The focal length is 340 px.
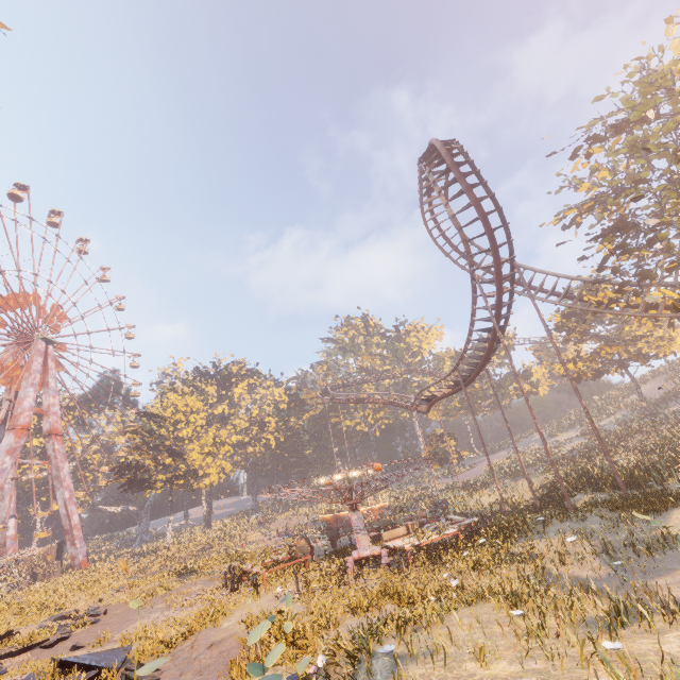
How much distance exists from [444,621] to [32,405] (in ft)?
157

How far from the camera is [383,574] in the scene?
1245cm

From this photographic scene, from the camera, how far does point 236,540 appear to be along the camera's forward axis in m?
46.3

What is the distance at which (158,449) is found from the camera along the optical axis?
44.6 meters

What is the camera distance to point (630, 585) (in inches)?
296

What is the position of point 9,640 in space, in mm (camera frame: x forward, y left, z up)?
(14992, 14594, -13235)

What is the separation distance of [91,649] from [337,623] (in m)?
10.1

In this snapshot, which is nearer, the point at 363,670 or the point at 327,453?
the point at 363,670

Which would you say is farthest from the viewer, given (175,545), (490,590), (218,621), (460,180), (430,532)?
(175,545)

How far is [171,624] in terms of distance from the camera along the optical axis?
12.3 metres

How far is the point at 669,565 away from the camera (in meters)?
7.94

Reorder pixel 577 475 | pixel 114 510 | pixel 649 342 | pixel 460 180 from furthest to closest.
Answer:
pixel 114 510 → pixel 649 342 → pixel 577 475 → pixel 460 180

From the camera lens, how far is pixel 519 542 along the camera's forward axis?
40.3ft

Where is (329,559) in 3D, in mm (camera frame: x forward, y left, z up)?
(16922, 502, -10920)

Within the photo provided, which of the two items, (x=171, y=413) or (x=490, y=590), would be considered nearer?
(x=490, y=590)

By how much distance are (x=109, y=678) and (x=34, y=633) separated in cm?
1001

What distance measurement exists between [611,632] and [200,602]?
15.1 m

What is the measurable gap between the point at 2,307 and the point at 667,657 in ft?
192

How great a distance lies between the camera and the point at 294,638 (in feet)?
28.4

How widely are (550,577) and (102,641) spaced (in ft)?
50.2

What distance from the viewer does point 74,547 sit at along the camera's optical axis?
38469 millimetres

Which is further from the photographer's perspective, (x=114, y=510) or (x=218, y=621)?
(x=114, y=510)

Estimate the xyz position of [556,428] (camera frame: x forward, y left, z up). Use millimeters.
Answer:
(54812, -34857, -14303)
